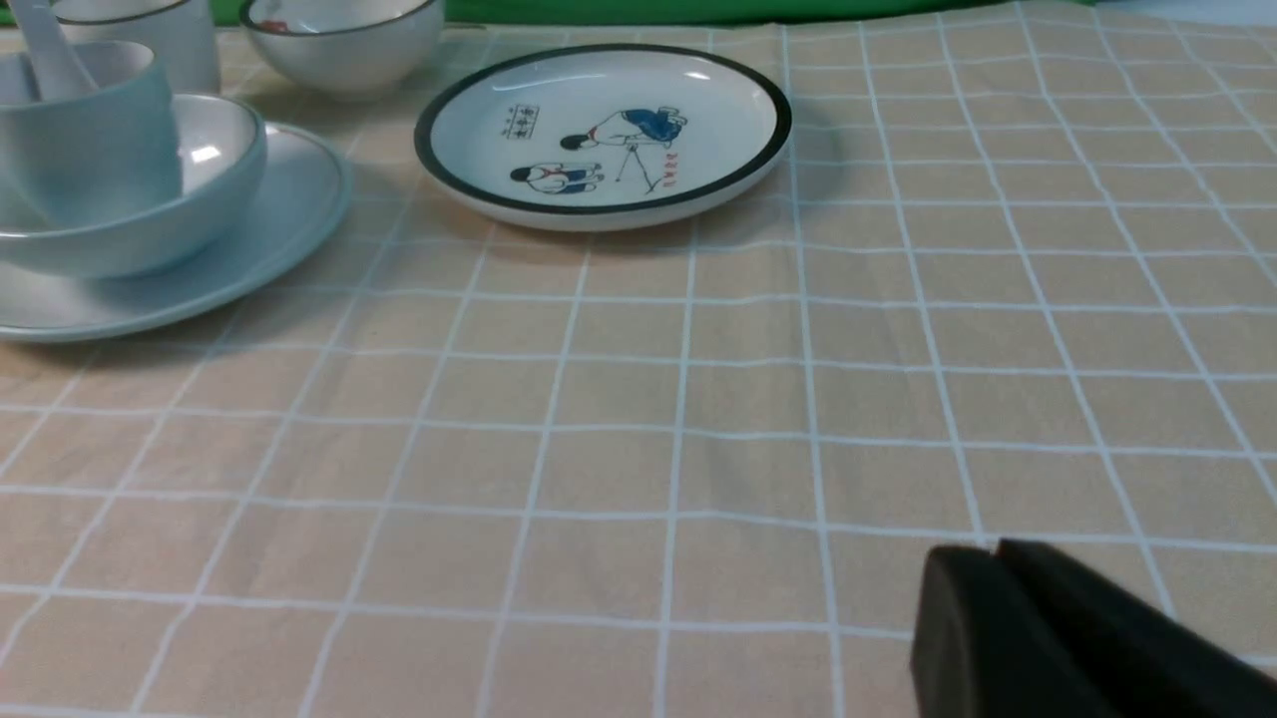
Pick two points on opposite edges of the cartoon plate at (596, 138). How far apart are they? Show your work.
Real size ≈ 18.4 cm
Opposite edges: (416, 147), (790, 128)
Apparent size = √((790 − 416)² + (147 − 128)²) = 374 px
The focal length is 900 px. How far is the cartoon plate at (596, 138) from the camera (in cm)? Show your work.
Distance from the camera = focal length × real size ÷ apparent size = 900 × 18.4 ÷ 374 = 44.3 cm
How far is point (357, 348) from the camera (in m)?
0.37
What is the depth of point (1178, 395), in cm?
33.1
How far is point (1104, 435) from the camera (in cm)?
31.8
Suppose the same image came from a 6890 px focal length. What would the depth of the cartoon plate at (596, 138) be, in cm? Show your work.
Distance from the camera = focal length × real size ÷ apparent size = 6890 × 18.4 ÷ 374 = 339.0 cm
